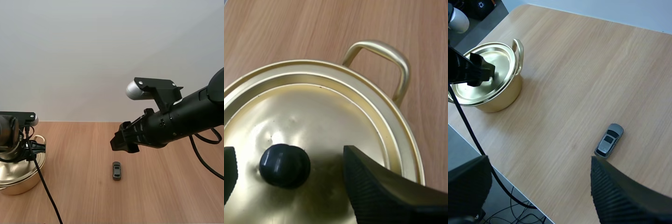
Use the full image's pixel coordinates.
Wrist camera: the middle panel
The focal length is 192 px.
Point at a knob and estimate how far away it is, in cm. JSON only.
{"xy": [285, 165], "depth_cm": 10.6}
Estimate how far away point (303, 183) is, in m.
0.123
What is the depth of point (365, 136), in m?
0.134
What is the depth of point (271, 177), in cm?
10.7
